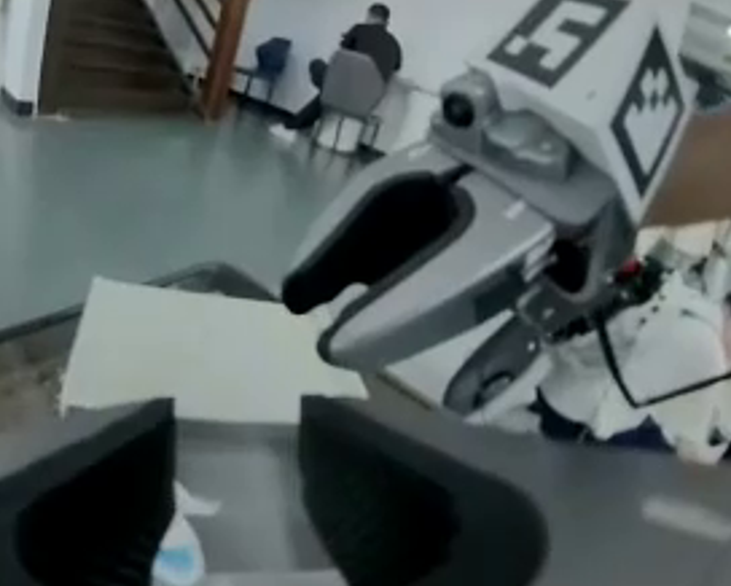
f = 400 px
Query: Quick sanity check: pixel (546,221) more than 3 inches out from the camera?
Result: yep
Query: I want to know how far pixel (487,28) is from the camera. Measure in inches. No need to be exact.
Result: 103 inches
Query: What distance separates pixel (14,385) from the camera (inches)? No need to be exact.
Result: 14 inches
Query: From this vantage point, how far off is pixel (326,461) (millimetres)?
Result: 108 millimetres
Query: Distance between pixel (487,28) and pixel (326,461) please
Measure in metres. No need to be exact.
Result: 3.26 metres
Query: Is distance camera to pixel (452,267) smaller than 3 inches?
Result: nope
